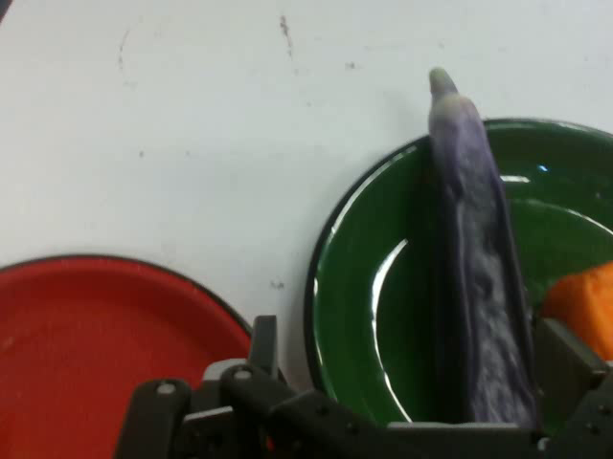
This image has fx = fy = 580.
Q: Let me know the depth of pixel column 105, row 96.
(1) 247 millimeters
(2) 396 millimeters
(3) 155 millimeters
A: (2)
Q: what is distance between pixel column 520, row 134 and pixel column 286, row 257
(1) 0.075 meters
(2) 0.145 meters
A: (2)
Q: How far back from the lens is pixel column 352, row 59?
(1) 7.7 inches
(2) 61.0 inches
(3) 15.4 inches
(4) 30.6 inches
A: (3)
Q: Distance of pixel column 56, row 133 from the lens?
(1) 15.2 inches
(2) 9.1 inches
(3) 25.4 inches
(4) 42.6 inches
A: (1)
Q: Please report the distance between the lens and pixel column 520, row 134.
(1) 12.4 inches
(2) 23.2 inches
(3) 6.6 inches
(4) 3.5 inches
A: (1)
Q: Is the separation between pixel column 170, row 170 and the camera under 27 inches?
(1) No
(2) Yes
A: (2)
